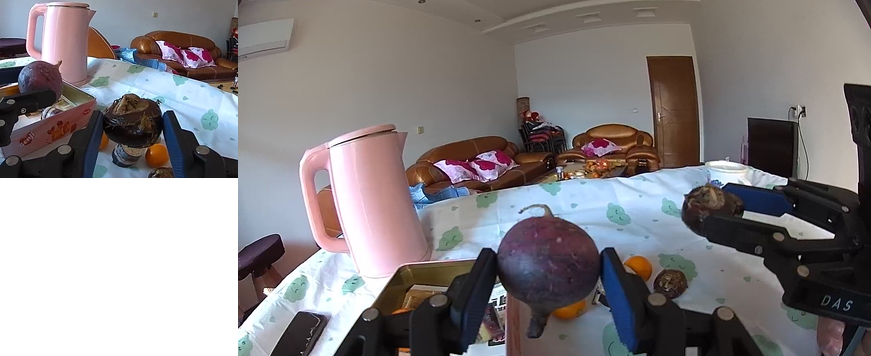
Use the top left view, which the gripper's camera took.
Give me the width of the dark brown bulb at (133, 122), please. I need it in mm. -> 39 mm
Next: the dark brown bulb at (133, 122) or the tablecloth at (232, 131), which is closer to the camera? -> The dark brown bulb
